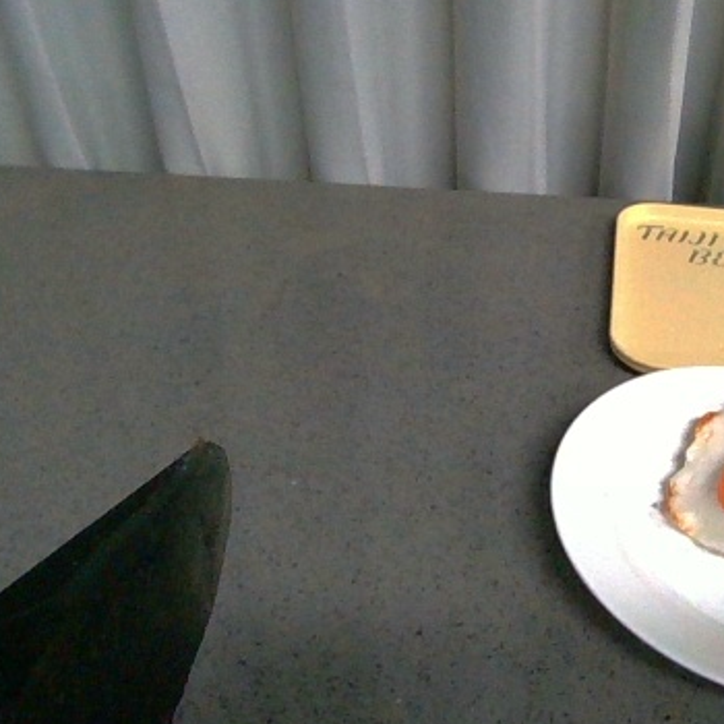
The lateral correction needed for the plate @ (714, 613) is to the right.
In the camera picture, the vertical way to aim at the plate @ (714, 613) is down.
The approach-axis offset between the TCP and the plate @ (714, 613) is 17cm.
